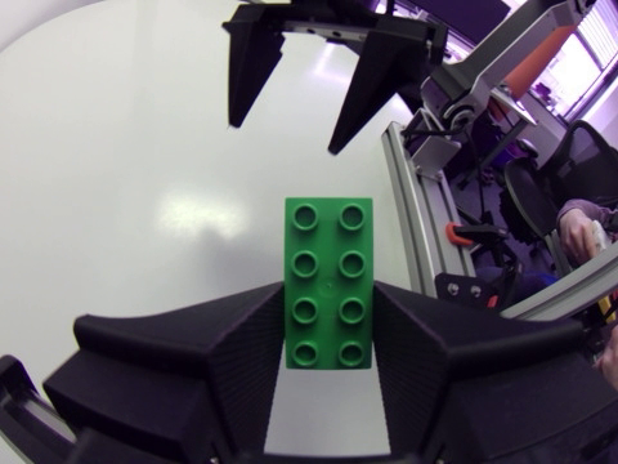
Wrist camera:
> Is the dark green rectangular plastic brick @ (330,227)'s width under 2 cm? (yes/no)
no
